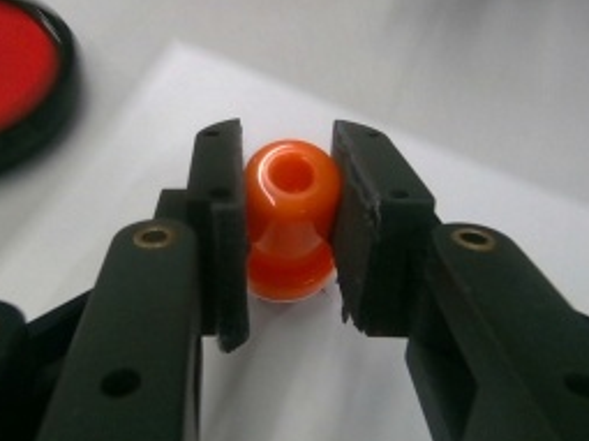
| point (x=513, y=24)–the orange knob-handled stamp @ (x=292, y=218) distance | 151 millimeters |
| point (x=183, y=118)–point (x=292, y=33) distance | 53 millimeters |
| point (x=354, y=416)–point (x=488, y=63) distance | 128 millimeters |
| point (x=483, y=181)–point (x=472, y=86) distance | 39 millimeters |
